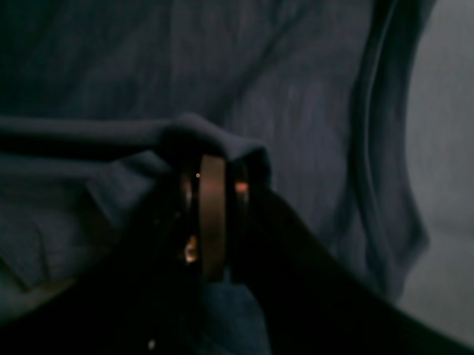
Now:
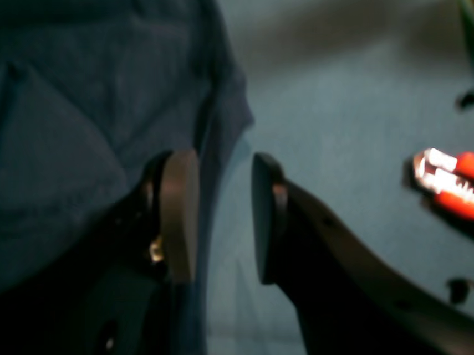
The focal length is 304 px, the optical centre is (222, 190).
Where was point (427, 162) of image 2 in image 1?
out of view
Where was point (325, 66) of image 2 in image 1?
out of view
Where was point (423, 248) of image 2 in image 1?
out of view
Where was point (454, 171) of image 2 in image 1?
out of view
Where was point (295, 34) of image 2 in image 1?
out of view
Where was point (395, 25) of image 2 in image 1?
out of view
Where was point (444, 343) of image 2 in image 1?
on the gripper
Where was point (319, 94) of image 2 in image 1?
out of view
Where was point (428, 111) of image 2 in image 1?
out of view
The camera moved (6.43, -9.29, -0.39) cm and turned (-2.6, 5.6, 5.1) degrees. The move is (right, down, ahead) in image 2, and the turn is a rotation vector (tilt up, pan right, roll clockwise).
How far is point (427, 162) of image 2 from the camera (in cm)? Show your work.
Same point in image 1: out of view, so can't triangulate
Depth ≈ 16.7 cm
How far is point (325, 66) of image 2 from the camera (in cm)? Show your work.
Same point in image 1: out of view, so can't triangulate
Depth ≈ 18.0 cm
